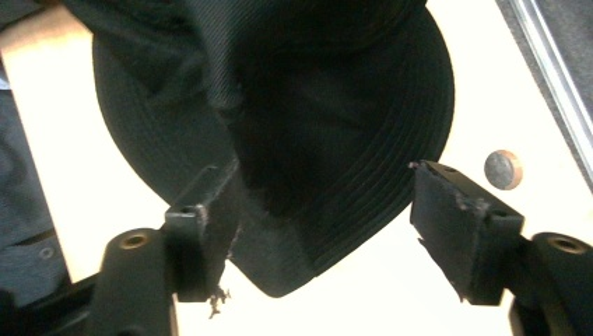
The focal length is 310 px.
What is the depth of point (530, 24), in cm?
94.9
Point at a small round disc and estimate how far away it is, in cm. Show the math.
Pixel: (504, 168)
Opposite edges: (503, 150), (503, 189)
Apparent size = 189 - 150 = 39 px
Real size: about 4.7 cm
Distance from the camera = focal length * real size / apparent size = 310 * 4.7 / 39 = 37.4 cm
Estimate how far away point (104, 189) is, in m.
0.36
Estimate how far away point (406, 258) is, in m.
0.35
